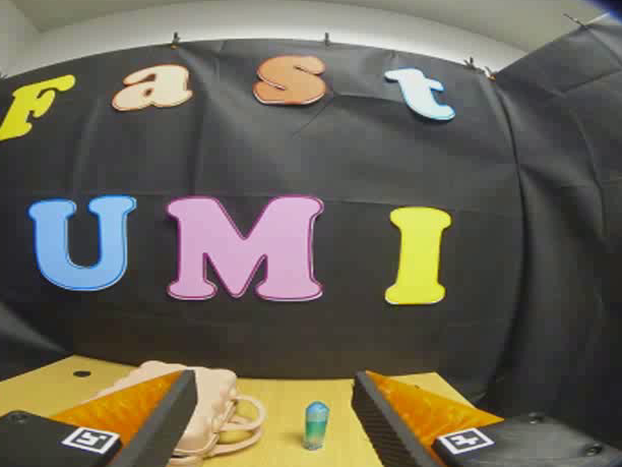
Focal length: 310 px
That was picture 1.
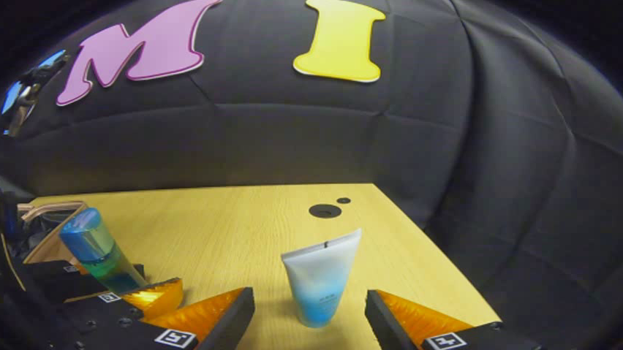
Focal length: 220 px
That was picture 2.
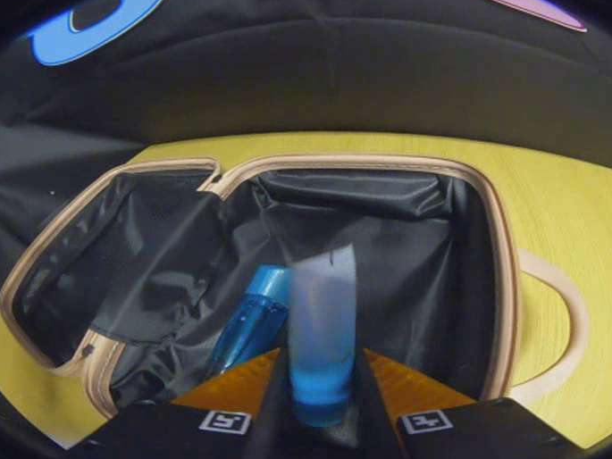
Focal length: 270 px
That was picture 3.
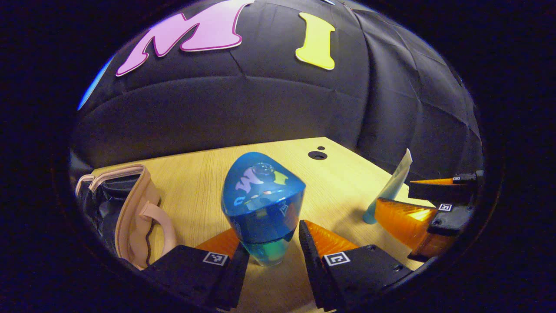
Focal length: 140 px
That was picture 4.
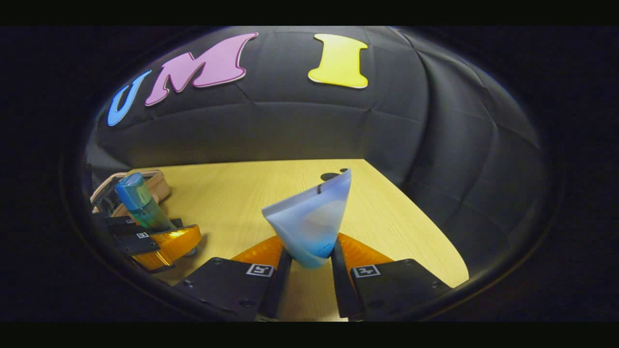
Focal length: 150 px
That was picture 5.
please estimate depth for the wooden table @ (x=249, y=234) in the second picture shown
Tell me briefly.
Somewhere near 291 mm.
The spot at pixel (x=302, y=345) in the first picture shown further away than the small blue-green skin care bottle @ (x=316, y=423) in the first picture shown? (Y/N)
Y
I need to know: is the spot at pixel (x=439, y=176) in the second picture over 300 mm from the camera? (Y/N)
Y
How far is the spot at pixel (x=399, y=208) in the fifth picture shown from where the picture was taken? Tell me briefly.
Close to 261 mm.
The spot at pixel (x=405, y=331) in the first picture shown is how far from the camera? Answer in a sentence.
I'd estimate 727 mm.
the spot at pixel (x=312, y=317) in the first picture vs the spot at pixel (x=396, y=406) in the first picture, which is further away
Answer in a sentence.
My answer is the spot at pixel (x=312, y=317) in the first picture.
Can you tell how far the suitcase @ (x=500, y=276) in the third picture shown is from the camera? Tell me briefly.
Somewhere near 124 mm.
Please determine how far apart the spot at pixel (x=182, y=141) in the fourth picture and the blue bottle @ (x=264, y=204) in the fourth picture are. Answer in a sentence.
I'd say 392 mm.
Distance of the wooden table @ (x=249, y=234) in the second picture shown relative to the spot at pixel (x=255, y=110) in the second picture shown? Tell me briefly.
roughly 245 mm
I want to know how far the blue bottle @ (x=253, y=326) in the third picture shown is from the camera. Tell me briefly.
174 mm or so.
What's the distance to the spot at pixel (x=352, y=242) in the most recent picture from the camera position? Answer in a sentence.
The depth is 117 mm.
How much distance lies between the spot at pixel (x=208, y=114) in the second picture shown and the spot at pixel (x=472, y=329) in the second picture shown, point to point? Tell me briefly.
approx 454 mm
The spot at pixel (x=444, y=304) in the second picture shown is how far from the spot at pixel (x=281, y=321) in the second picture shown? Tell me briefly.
Best guess: 183 mm.
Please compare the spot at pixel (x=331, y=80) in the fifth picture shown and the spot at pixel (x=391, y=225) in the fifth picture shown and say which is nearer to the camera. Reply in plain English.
The spot at pixel (x=391, y=225) in the fifth picture shown, it seems.
